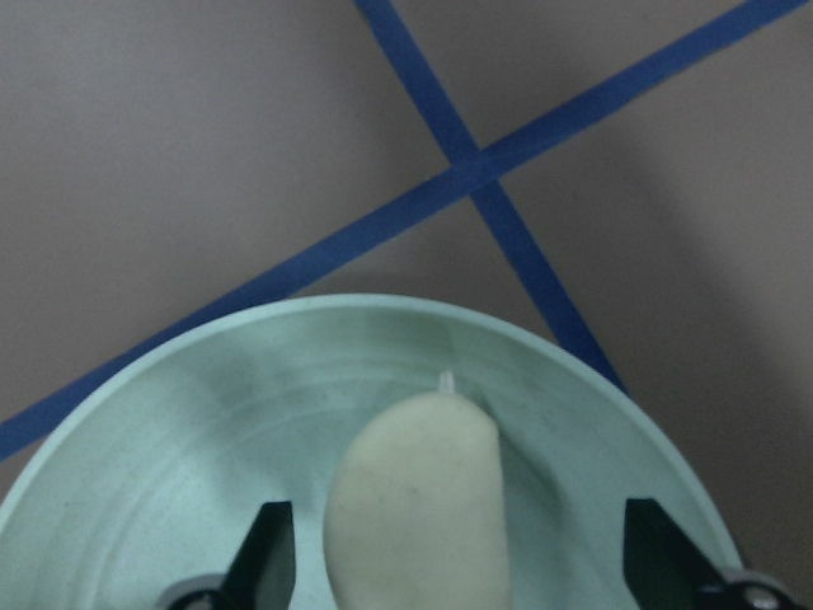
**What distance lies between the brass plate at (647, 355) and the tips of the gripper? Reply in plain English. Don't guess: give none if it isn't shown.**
none

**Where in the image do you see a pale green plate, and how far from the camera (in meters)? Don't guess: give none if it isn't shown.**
(153, 470), 0.163 metres

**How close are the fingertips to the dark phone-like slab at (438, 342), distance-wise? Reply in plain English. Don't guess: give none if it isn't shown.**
none

